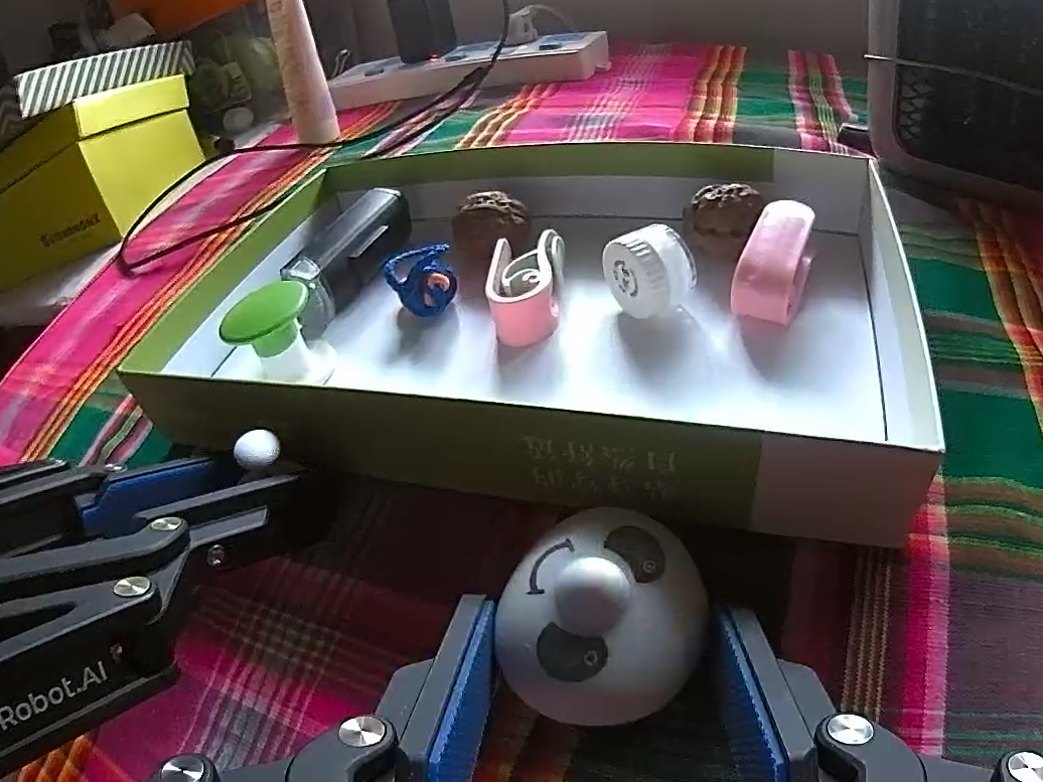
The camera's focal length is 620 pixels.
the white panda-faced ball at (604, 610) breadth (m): 0.04
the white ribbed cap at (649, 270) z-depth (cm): 18
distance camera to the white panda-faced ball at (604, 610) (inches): 4
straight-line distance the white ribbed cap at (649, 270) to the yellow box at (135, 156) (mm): 478
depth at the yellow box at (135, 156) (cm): 36
